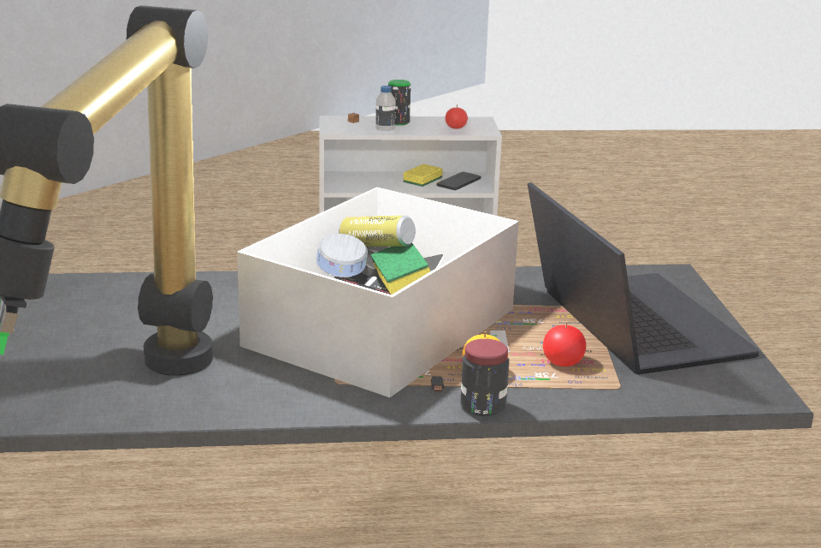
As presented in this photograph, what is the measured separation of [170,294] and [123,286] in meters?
0.38

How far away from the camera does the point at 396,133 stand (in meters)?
3.40

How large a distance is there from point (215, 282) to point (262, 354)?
0.31 m

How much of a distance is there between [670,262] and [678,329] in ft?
9.47

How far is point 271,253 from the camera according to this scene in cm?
199.3

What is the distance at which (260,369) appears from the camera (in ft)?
6.29

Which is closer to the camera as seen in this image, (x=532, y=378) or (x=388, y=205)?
(x=532, y=378)

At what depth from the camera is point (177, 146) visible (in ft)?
5.84

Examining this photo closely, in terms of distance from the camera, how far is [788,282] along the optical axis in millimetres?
4737

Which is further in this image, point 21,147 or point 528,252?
point 528,252

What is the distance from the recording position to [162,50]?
1653 mm

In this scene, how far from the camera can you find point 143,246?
16.065 ft

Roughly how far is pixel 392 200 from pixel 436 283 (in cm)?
37.3

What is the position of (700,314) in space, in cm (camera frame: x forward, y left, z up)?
(213.1, -51.9, -7.3)

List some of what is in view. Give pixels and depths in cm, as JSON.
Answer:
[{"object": "sponge", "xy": [399, 266], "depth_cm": 199.2}, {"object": "can", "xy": [380, 229], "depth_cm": 203.4}]

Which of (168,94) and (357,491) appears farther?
(357,491)

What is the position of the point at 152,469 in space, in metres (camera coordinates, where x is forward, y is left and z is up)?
(3.363, 0.727, -0.551)

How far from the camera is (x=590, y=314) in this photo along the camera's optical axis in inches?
80.60
